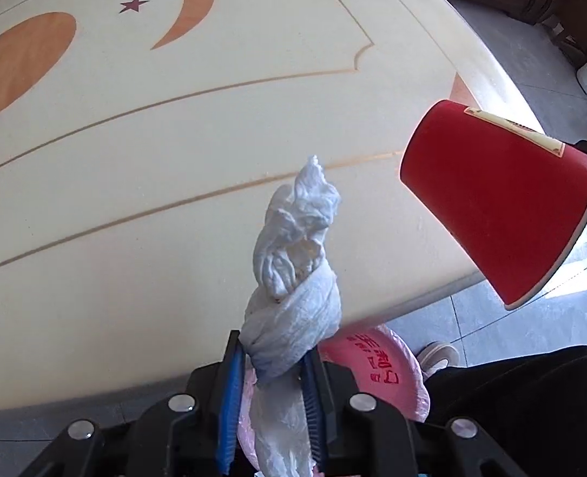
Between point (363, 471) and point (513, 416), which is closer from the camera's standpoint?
point (363, 471)

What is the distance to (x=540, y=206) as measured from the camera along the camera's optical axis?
102 millimetres

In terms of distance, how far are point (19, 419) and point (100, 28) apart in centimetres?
40.5

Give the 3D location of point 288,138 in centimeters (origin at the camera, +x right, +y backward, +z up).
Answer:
(-0.3, -26.0, 8.1)

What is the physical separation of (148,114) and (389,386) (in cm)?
47.6

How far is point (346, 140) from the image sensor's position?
0.267 m

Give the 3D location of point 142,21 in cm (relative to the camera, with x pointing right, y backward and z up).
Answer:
(-16.2, -28.5, 24.6)

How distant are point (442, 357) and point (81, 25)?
2.766 ft

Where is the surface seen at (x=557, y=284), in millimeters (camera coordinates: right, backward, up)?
(862, -822, -130)

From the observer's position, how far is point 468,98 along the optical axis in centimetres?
31.5

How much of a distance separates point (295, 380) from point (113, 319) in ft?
0.501

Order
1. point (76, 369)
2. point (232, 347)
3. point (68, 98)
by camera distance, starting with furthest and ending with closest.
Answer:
point (68, 98)
point (76, 369)
point (232, 347)

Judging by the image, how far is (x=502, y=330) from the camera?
74.3 centimetres

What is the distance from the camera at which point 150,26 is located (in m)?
0.284

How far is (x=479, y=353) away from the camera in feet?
2.341

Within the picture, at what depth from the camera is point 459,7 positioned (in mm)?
1200

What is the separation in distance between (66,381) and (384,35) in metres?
0.454

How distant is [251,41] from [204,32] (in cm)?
5.2

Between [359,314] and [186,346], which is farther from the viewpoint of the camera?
[359,314]

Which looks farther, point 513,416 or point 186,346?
point 513,416

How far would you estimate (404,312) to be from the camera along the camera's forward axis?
0.248 m

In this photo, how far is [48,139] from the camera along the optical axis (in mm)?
230

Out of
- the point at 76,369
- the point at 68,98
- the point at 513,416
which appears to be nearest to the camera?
the point at 76,369
